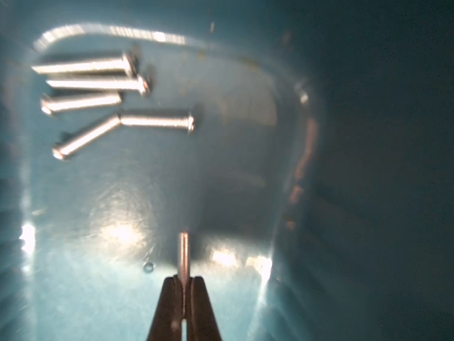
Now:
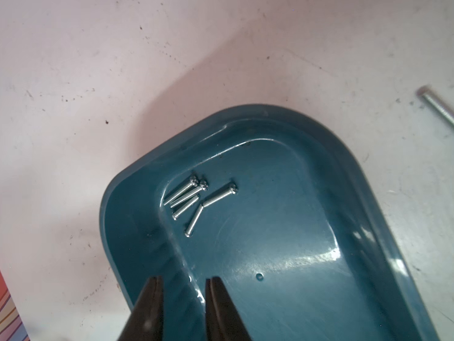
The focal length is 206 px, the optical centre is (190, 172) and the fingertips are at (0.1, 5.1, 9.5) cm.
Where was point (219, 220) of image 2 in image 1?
[132, 159]
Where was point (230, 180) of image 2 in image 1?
[192, 106]
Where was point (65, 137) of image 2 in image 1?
out of view
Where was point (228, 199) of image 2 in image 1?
[171, 133]
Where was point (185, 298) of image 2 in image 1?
out of view
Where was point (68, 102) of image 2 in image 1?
out of view
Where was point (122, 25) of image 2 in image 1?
out of view
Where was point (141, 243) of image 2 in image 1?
out of view
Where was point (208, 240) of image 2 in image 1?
[95, 182]
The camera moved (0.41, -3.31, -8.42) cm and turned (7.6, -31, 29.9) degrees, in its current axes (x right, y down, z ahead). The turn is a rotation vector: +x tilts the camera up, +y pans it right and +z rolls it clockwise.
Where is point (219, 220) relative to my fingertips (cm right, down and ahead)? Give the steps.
In image 1: (132, 159)
Lens distortion: small, but non-square pixels can throw off triangulation
Depth by eye ≈ 18.5 cm
Right of the camera ≈ 2.6 cm
Down from the camera ≈ 4.1 cm
From the fingertips = (right, down, depth) − fingertips = (2.6, 4.1, 18.5) − (0.1, 5.1, 9.5) = (2.5, -1.0, 9.0) cm
Between the fingers? no
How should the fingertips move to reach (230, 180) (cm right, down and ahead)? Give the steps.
In image 1: (192, 106)
Lens distortion: small
Without the rotation = (192, 106) rotated by (-7.6, 31, -29.9) degrees = (276, 107)
Parallax in y = 107 − 180 = -73 px
Pixels from centre = 107 − 172 = -65 px
Depth = (focal length × move down − pixels from centre × move ahead) / parallax = (206 × (-3.31) − (-65) × (-8.42)) / (-73) = (-681.86 − 547.3) / (-73) = -1229.16 / (-73) = 16.8 cm
Right of the camera = (x − centre x) × depth / focal length = (230 − 190) × 16.8 / 206 = 3.3 cm
Down from the camera = (y − centre y) × depth / focal length = (180 − 172) × 16.8 / 206 = 0.7 cm
From the fingertips = (right, down, depth) − fingertips = (3.3, 0.7, 16.8) − (0.1, 5.1, 9.5) = (3.2, -4.4, 7.3) cm
Between the fingers? no
